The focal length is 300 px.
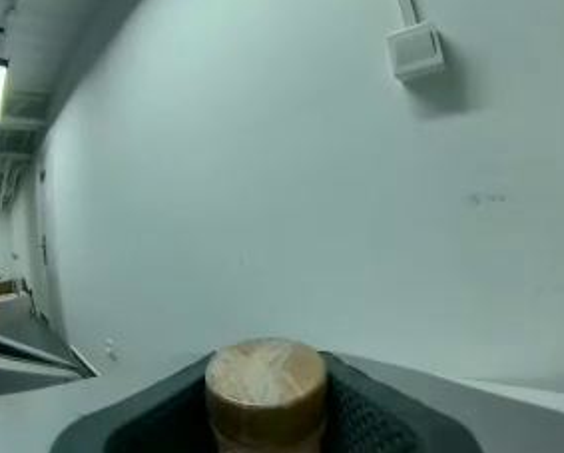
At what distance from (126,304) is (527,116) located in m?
1.65

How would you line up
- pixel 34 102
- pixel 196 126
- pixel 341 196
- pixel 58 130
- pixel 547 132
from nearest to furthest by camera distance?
pixel 547 132, pixel 341 196, pixel 196 126, pixel 58 130, pixel 34 102

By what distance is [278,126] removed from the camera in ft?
2.28

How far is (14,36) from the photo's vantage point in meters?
1.65

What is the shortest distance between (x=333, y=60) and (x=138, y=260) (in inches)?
44.21

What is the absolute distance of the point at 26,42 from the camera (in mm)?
1779

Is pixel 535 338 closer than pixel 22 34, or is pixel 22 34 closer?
pixel 535 338

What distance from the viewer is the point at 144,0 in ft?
3.74

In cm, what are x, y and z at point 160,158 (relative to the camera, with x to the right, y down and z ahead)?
(-45.7, -25.4, 106.7)

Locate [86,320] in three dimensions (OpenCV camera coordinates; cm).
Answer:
(-148.1, 73.0, 200.9)

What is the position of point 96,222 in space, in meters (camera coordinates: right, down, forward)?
(-1.102, -0.016, 1.620)

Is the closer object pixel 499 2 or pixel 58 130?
pixel 499 2

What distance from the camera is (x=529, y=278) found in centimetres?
40.3

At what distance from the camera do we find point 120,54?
1.32 m

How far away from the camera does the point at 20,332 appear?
3.40 metres

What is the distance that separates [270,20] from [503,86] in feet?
1.88

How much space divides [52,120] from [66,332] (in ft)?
7.35

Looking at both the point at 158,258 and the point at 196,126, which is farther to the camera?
the point at 158,258

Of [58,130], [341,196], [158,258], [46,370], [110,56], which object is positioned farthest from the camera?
[58,130]

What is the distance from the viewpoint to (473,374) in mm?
461

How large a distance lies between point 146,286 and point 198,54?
939 mm

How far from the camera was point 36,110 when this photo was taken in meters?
2.91

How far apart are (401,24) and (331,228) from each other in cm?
42.9
